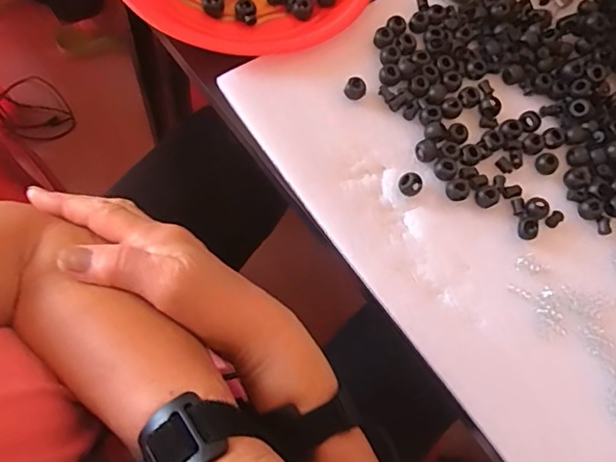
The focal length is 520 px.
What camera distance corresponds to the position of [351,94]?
0.411 metres

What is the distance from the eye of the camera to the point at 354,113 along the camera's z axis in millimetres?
413

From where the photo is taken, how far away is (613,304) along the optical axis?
0.385 m

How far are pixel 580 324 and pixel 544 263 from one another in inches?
1.95

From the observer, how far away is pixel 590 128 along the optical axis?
0.429m

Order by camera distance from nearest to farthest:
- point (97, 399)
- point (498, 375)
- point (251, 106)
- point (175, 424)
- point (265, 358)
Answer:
1. point (175, 424)
2. point (97, 399)
3. point (265, 358)
4. point (498, 375)
5. point (251, 106)

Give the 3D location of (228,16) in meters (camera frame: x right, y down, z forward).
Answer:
(-0.067, -0.181, 0.433)

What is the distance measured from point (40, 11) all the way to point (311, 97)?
115.8 cm

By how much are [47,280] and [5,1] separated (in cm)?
122.9

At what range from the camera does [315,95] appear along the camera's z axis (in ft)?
1.355

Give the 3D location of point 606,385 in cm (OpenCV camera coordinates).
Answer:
(21.0, 10.8, 36.5)

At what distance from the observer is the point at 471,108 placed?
423 mm

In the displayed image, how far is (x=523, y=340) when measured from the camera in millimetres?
370

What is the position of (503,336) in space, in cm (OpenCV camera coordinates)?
(13.9, 7.5, 36.9)

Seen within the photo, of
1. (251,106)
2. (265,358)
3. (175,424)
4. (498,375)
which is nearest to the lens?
(175,424)

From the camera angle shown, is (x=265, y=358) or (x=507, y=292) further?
(x=507, y=292)

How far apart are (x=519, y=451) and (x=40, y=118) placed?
1117mm

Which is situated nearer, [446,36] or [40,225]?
[40,225]

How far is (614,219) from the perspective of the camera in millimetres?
408

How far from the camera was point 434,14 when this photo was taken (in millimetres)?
445

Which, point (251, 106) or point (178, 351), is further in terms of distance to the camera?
point (251, 106)

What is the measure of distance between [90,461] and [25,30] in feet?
4.175

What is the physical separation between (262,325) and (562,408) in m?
0.223
